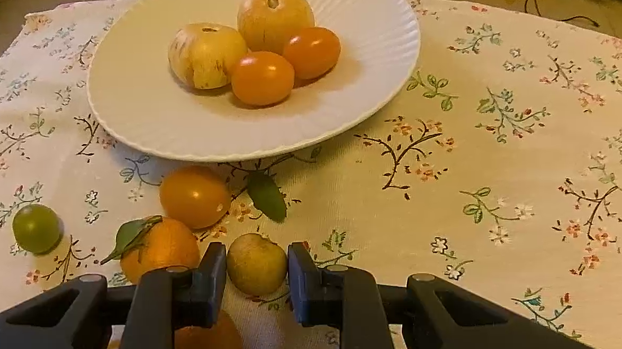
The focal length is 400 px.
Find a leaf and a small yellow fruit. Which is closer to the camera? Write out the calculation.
Leaf: pixel (263, 192), depth ≈ 20.7 cm
Small yellow fruit: pixel (254, 258), depth ≈ 12.8 cm
Compare the depths: 12.8 < 20.7
Answer: small yellow fruit
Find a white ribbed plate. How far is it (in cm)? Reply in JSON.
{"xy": [137, 101], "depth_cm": 22.7}
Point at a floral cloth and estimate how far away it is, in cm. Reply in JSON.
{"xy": [522, 170], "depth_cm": 17.9}
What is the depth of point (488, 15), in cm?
26.5
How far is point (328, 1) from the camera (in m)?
0.265
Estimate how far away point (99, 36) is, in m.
0.336
